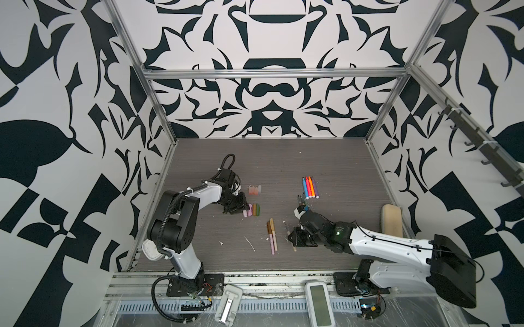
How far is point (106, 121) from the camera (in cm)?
74.8
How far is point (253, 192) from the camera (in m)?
0.994
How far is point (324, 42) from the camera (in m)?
0.863
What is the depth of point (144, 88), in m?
0.984
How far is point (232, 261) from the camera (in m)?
0.811
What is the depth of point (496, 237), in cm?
59.2
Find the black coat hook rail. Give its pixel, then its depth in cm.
(492, 154), 55.7 cm
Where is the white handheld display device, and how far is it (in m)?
(319, 307), 0.670 m
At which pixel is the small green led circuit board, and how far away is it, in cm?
(369, 306), 71.9 cm
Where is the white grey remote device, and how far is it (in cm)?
(228, 308), 68.9 cm
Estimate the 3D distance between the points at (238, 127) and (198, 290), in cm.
82.8
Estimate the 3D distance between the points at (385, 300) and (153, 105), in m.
1.293
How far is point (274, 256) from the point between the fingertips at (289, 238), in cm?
9.6
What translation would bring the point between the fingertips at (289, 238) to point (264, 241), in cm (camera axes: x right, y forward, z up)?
-9.9, 4.4, -3.1
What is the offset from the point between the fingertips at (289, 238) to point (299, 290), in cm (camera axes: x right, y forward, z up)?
2.6, -6.9, -16.3
